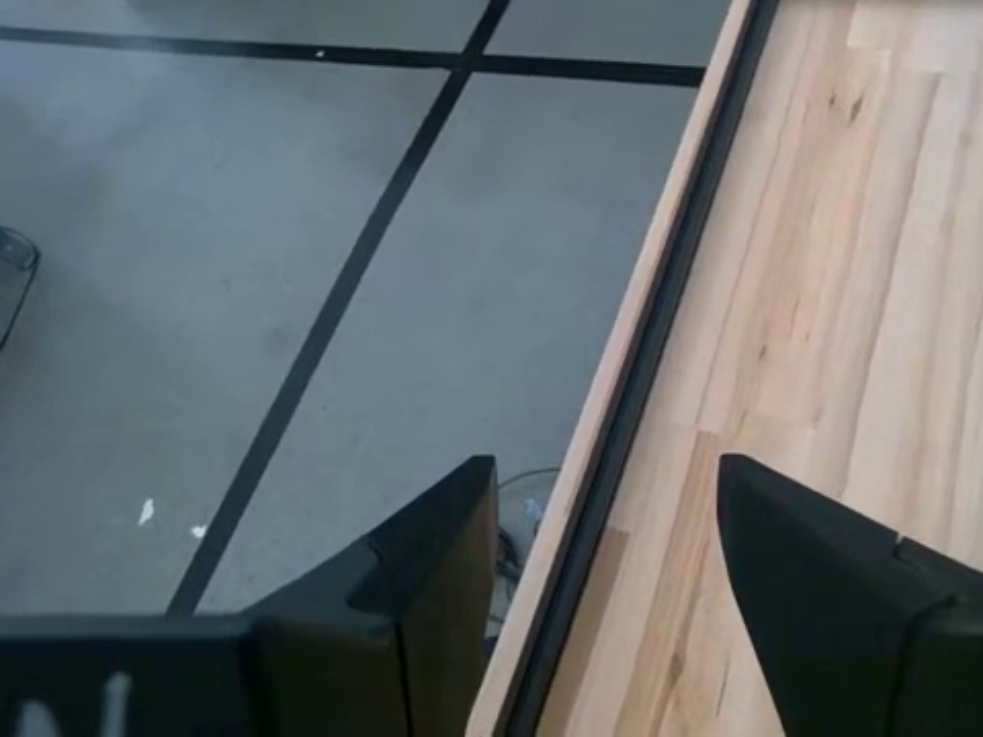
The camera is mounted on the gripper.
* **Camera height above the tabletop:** 419 millimetres
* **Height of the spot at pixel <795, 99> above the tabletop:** 0 millimetres
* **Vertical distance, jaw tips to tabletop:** 313 millimetres
